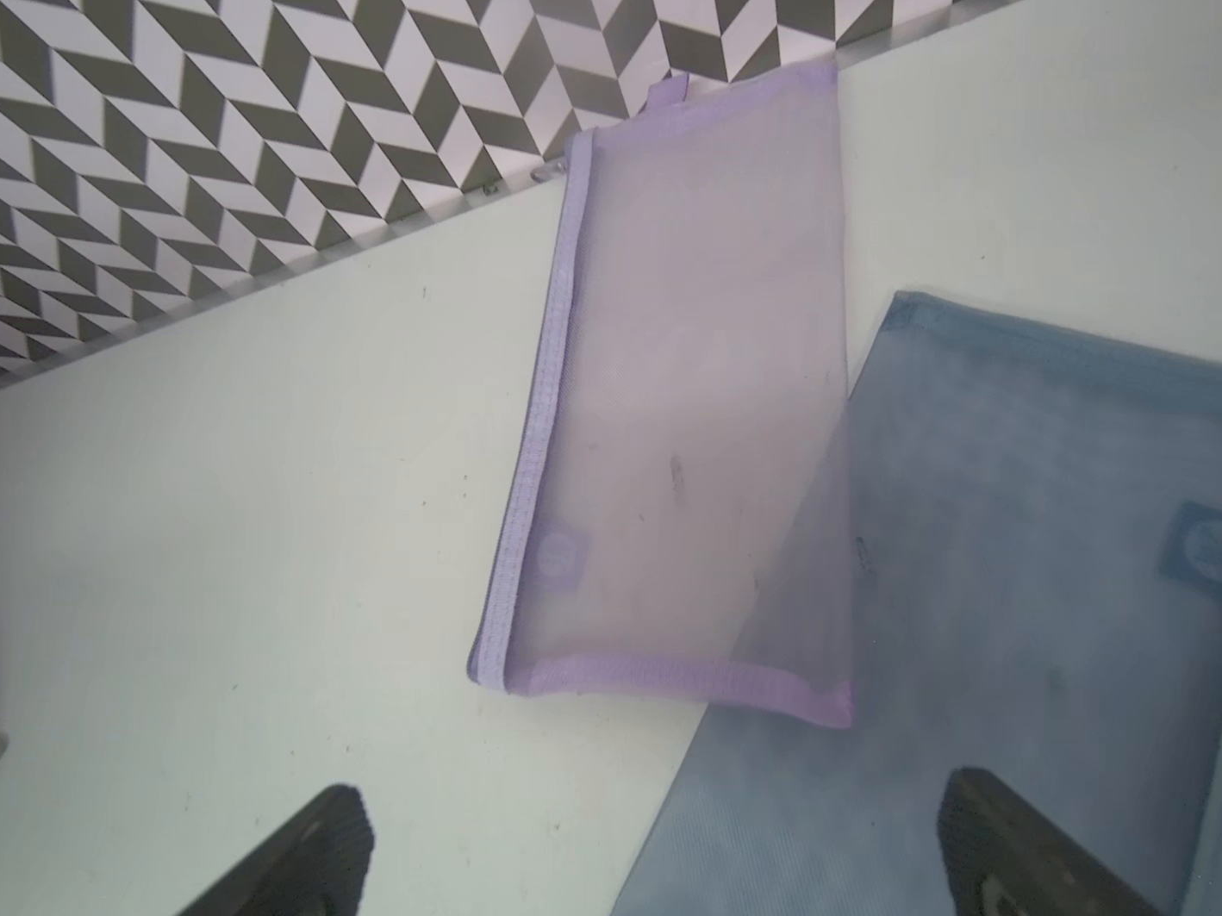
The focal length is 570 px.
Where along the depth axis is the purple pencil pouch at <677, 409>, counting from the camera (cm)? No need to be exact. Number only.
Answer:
21
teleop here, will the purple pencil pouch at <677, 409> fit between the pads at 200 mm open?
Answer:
Yes.
